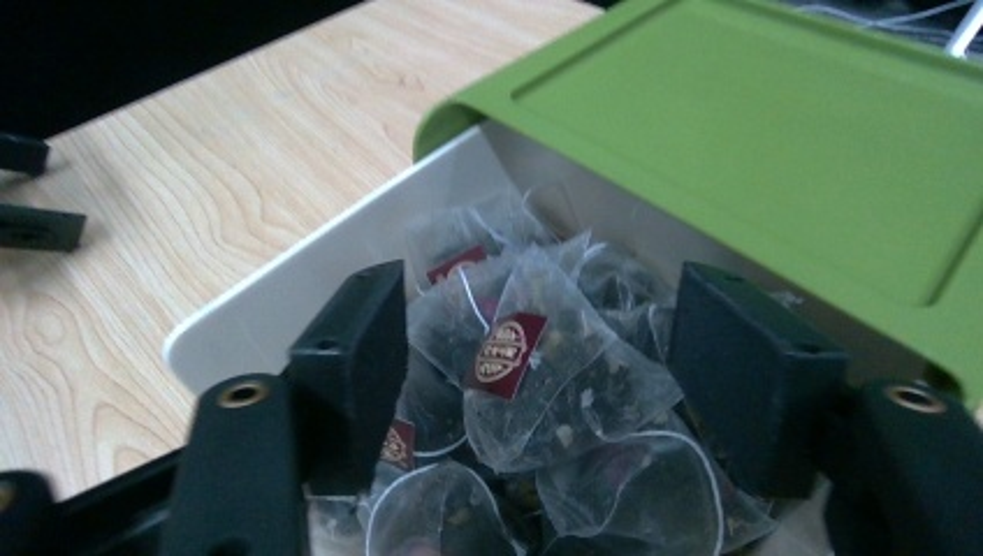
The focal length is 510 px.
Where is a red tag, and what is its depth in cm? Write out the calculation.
Location: (497, 376)
Edge pixels: (489, 390), (523, 314)
Size in pixels = sqrt((523 - 489)**2 + (390 - 314)**2) = 83 px
Real size ~ 2.0 cm
Distance = focal length * real size / size in pixels = 510 * 2.0 / 83 = 12.3 cm
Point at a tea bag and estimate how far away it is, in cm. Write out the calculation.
Location: (564, 392)
Edge pixels: (477, 453), (604, 324)
Size in pixels = sqrt((604 - 477)**2 + (453 - 324)**2) = 181 px
Real size ~ 4.3 cm
Distance = focal length * real size / size in pixels = 510 * 4.3 / 181 = 12.1 cm
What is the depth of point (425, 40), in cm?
44.1
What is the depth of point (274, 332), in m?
0.147
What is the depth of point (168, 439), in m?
0.224
